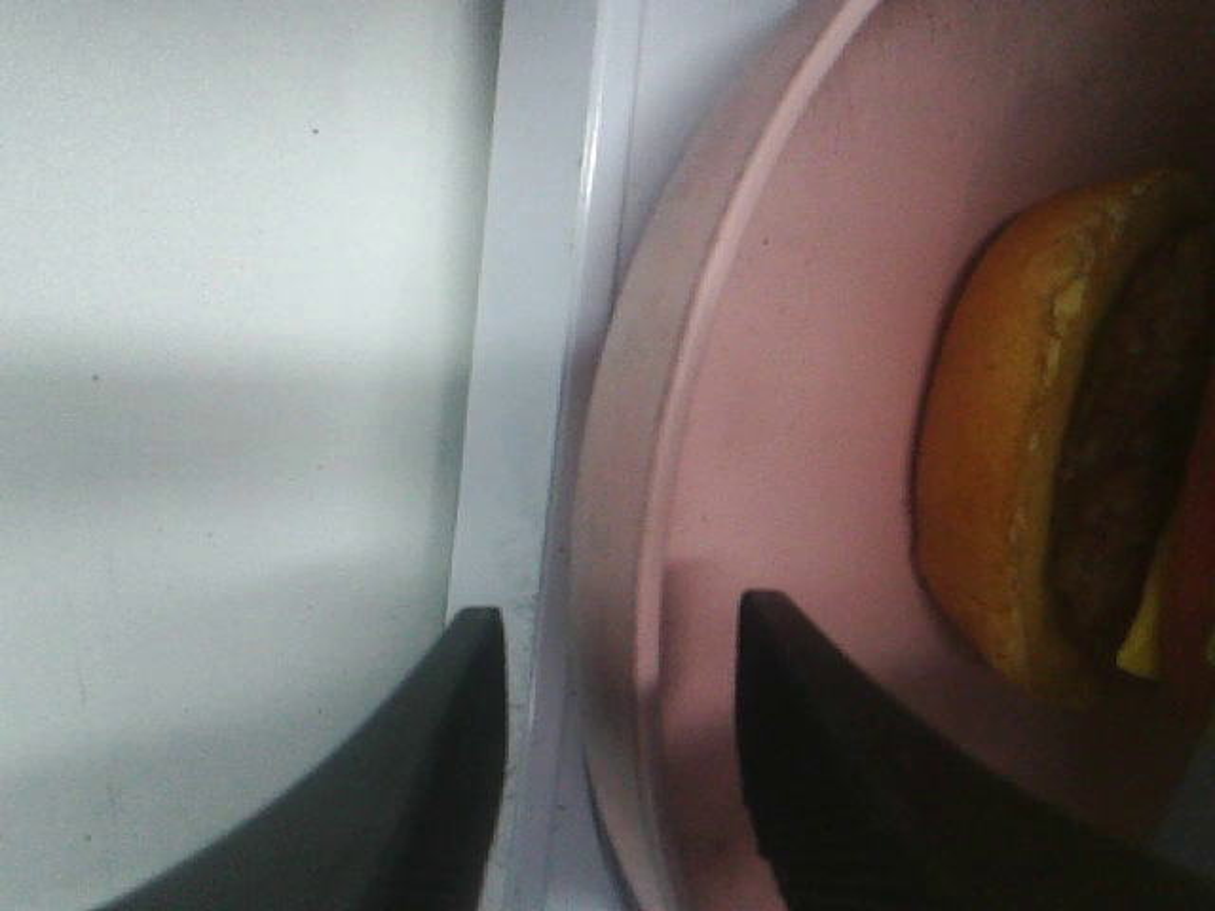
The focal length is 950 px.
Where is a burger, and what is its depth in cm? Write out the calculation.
Position in the image: (1026, 437)
Opposite edges: (1001, 675), (1113, 182)
Apparent span = √((1113 - 1001)² + (675 - 182)²) = 506 px
Actual span ≈ 9.8 cm
Depth = focal length × actual span / apparent span = 950 × 9.8 / 506 = 18.4 cm
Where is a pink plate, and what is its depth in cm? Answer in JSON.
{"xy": [798, 285], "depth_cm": 16.4}
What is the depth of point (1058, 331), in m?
0.17
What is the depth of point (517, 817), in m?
0.15
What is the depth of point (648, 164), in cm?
14.9
